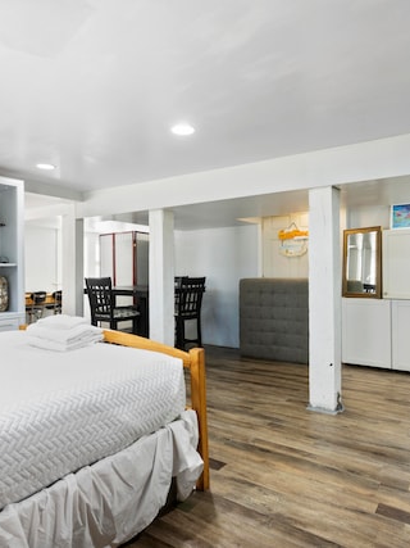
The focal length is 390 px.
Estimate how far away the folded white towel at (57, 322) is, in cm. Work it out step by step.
Endpoints: (32, 324), (90, 324)
True span: about 37.0 cm
Span in the image = 90 - 32 = 58 px
Distance = focal length * true span / span in the image = 390 * 37.0 / 58 = 248.8 cm
